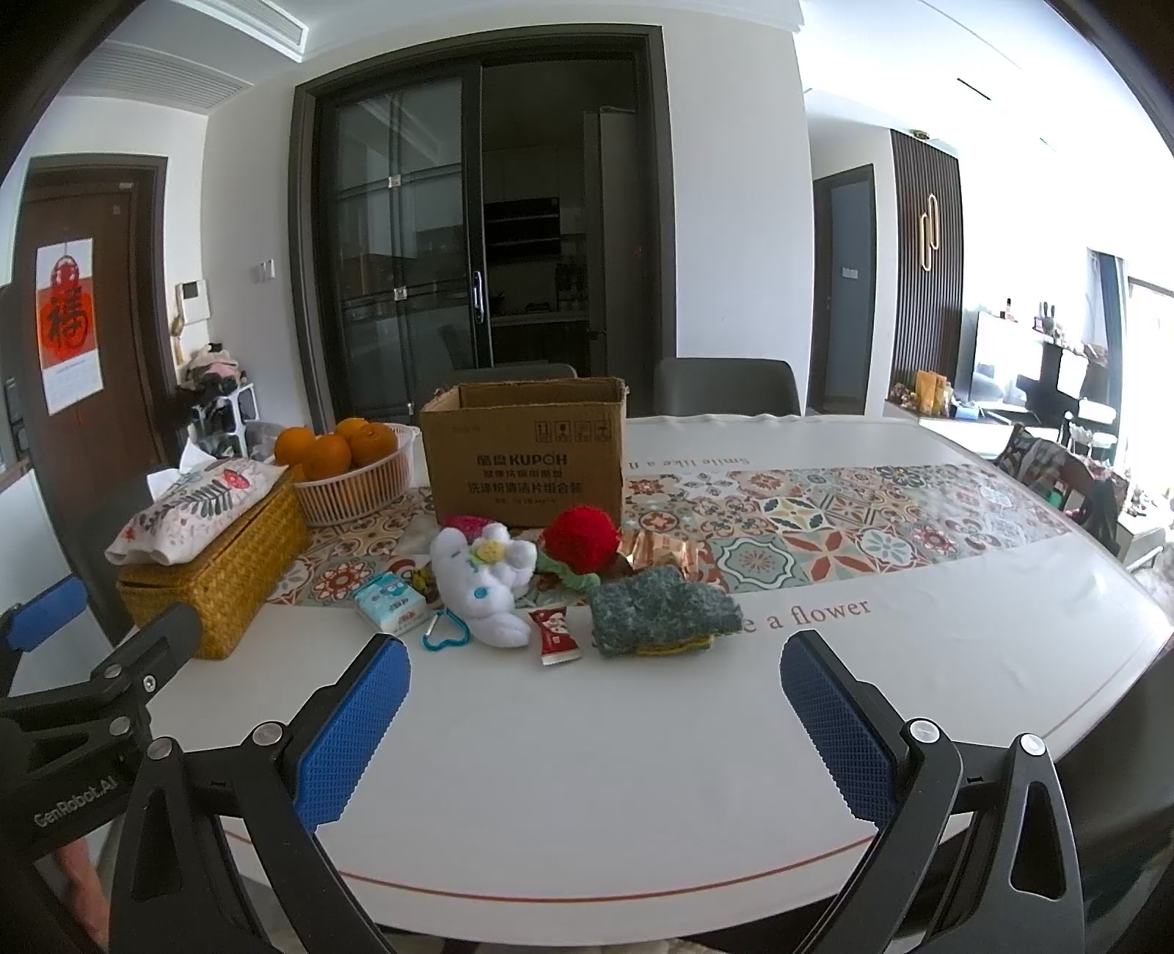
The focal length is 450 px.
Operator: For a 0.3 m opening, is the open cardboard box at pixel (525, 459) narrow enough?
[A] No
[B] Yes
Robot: [B]
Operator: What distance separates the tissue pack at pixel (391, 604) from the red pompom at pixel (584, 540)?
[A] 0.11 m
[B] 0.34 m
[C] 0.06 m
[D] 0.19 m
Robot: [D]
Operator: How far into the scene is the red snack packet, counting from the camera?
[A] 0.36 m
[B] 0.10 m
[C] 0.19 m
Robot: [A]
